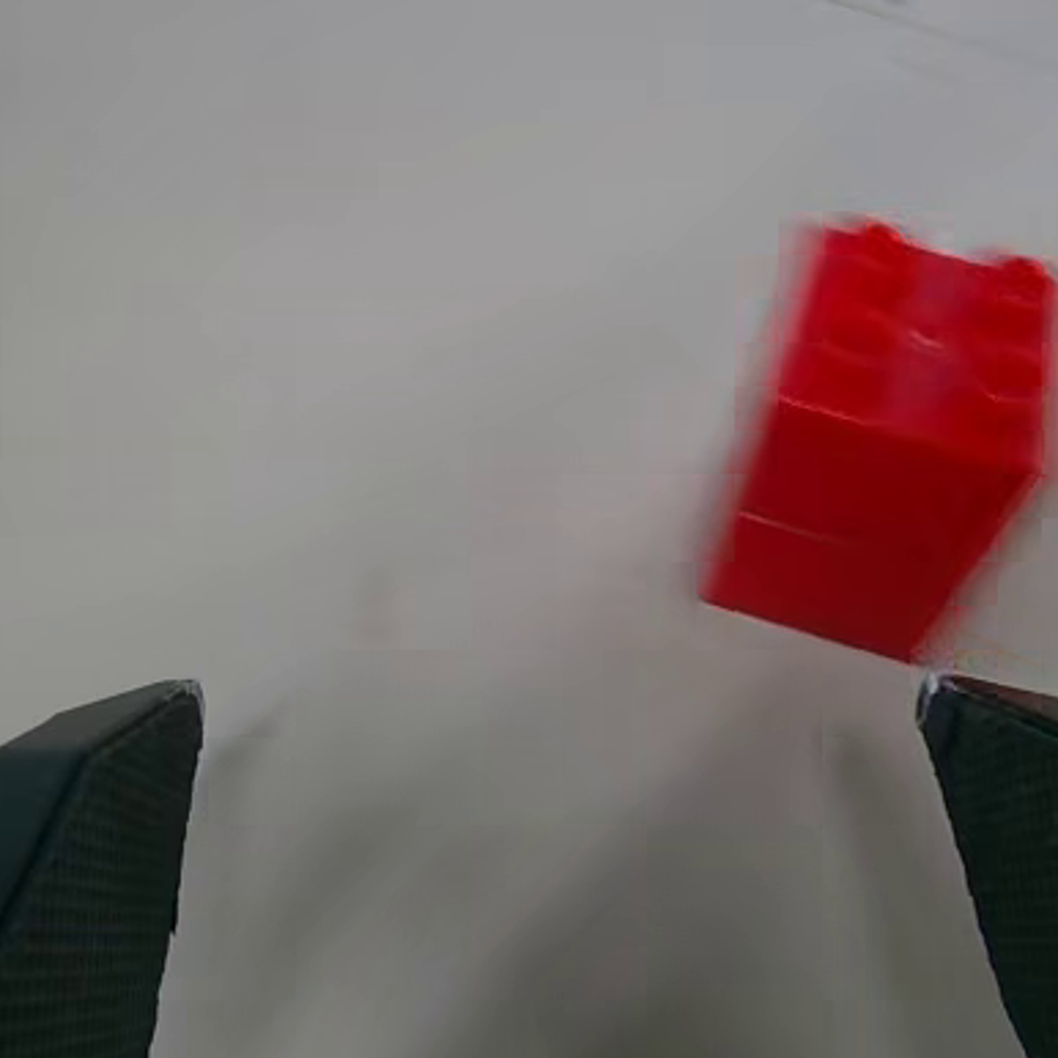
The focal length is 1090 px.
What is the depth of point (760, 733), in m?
0.12
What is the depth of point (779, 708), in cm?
12.7
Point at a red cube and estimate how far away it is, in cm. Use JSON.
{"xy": [886, 442], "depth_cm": 10.9}
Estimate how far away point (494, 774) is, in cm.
12.2
